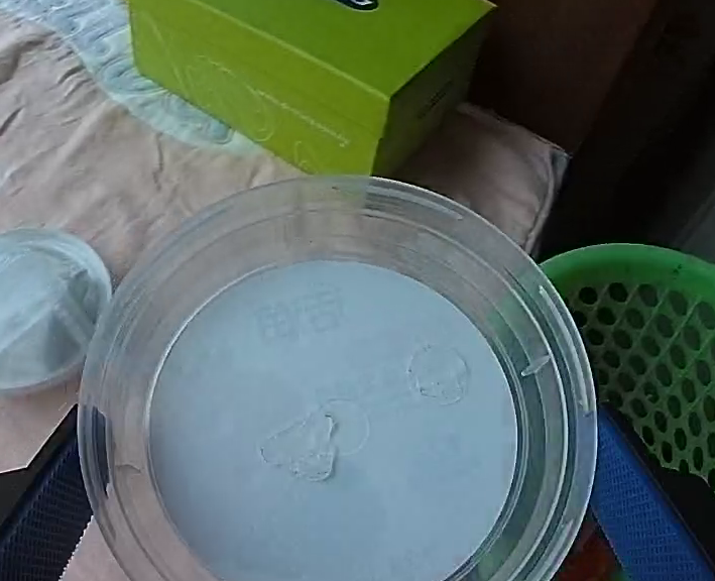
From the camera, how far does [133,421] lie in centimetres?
11.6

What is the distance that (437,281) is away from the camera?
0.129 meters

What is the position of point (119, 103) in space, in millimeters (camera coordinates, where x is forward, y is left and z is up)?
(386, 162, 125)

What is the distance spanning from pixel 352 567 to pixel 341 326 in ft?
0.157

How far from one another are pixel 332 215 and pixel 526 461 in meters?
0.065

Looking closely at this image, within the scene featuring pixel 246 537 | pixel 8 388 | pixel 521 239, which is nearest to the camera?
pixel 246 537

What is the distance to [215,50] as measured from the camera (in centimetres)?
34.9

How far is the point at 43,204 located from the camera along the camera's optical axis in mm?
324

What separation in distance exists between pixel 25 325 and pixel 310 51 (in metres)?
0.199

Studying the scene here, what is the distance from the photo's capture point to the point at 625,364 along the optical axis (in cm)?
40.6

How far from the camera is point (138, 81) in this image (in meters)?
0.409

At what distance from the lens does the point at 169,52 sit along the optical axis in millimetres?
375

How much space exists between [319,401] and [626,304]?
30.7cm

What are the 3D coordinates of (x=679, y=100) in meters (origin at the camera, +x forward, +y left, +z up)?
(0.687, -0.411, 0.233)

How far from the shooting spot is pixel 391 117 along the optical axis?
0.320 meters

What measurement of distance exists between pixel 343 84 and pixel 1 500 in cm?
27.4

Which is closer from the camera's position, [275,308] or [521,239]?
[275,308]

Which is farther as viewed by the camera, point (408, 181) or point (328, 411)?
point (408, 181)

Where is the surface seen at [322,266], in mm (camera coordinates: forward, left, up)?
(129, 7, 5)

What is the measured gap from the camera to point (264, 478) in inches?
4.49

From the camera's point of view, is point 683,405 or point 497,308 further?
point 683,405

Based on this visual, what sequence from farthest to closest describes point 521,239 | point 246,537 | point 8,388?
point 521,239 > point 8,388 > point 246,537
